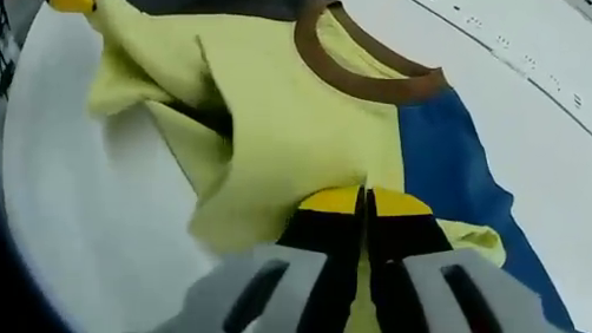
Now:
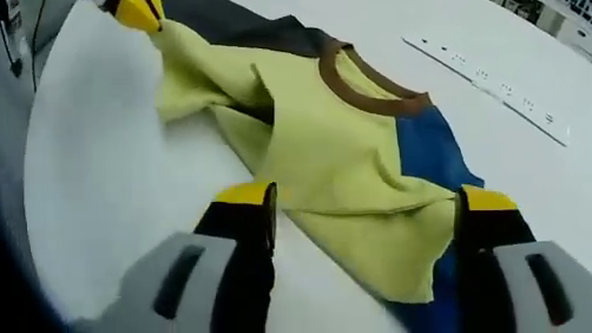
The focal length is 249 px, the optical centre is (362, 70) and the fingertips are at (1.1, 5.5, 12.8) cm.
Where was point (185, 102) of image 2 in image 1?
[114, 97]
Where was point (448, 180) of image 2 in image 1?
[467, 198]
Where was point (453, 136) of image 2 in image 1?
[475, 130]
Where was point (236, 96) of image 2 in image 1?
[171, 89]
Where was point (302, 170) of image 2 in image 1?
[266, 197]
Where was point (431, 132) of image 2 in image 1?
[445, 126]
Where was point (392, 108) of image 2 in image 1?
[393, 91]
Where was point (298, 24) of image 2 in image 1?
out of view
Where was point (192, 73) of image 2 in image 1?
[125, 60]
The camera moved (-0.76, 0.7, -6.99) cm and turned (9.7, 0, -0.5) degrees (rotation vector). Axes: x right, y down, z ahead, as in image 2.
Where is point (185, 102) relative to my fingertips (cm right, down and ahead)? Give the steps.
In image 1: (114, 97)
Lens distortion: too large to triangulate
Depth by eye ≈ 16.0 cm
Right of the camera ≈ -14.0 cm
Down from the camera ≈ 2.5 cm
Offset = (right, down, depth) - fingertips = (-14.0, 2.5, 16.0) - (1.1, 5.5, 12.8) = (-15.1, -3.0, 3.2) cm
If I closed now, would that point be between the fingertips? no
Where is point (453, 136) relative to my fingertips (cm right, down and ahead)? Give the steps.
In image 1: (475, 130)
Lens distortion: large, but it mostly cancels out here
Corrected for the turn = (475, 130) rotated by (-9.7, 0, 0.5) degrees = (481, 178)
Parallax in y = 178 - 136 = 42 px
Pixels from centre = 178 - 70 = 108 px
Depth = (focal length × move down - pixels from centre × move ahead) / parallax = (249 × 0.7 - 108 × (-6.99)) / 42 = (174.3 - (-754.92)) / 42 = 929.22 / 42 = 22.1 cm
Right of the camera ≈ 8.7 cm
Down from the camera ≈ 6.3 cm
Offset = (right, down, depth) - fingertips = (8.7, 6.3, 22.1) - (1.1, 5.5, 12.8) = (7.6, 0.8, 9.3) cm
If I closed now, would that point be between the fingertips? no
